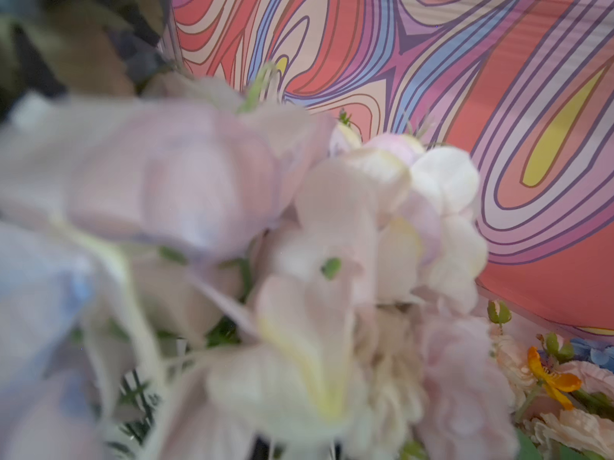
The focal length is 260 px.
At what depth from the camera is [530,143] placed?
0.35 m

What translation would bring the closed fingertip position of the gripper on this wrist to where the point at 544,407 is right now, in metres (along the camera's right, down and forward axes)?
(0.232, 0.110, 0.158)

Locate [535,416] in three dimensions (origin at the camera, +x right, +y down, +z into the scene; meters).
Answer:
(0.224, 0.171, 0.256)

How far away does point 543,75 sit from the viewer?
0.32 meters

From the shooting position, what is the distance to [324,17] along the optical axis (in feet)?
1.36

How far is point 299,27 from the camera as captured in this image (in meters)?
0.44

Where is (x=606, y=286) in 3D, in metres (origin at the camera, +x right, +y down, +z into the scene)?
(0.433, 0.077, 0.381)

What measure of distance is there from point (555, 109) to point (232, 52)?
0.56m

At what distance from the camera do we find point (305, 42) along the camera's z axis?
0.45 metres

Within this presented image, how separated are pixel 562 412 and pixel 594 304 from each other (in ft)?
0.89

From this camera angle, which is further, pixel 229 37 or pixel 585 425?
pixel 229 37

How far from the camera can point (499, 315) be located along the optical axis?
1.183 feet

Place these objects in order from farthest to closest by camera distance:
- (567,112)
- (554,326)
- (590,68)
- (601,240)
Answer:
(554,326) > (601,240) > (567,112) > (590,68)

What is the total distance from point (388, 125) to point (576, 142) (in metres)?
0.24

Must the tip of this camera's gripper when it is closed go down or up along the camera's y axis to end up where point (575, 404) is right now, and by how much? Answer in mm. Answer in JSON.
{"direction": "down", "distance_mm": 122}

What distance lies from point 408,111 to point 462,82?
7.8cm

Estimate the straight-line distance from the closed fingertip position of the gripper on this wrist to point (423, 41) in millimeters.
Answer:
431

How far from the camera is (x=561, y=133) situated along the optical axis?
1.088 feet

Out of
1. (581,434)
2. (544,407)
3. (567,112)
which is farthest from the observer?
(567,112)

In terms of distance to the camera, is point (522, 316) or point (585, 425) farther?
point (522, 316)

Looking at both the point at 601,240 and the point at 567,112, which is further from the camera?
the point at 601,240

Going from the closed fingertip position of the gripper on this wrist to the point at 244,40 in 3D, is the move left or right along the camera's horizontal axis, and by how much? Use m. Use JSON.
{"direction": "left", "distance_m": 0.123}

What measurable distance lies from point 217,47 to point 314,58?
0.820 feet

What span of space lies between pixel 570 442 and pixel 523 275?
0.905ft

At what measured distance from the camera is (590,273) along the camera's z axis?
0.39 meters

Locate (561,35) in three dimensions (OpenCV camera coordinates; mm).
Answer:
(284, -203, 293)

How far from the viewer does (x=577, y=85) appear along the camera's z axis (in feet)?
1.00
